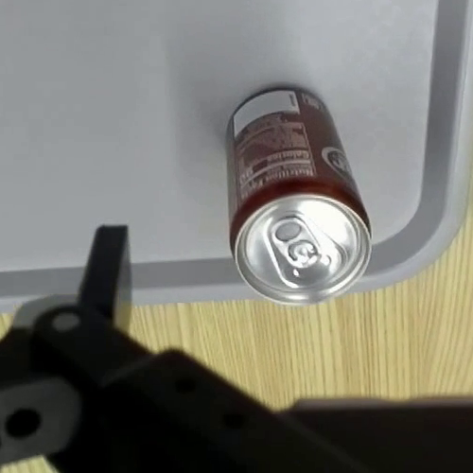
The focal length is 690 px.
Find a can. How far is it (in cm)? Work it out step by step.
Position in the image: (285, 160)
Edge pixels: (229, 217), (352, 173)
Span in the image = sqrt((352 - 229)**2 + (217 - 173)**2) = 131 px
Real span ~ 5.4 cm
Depth = focal length * real span / span in the image = 690 * 5.4 / 131 = 28.4 cm
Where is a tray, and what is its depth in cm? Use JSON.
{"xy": [0, 28], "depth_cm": 34.0}
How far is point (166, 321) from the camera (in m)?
0.436
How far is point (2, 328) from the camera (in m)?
0.446
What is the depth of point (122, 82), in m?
0.353
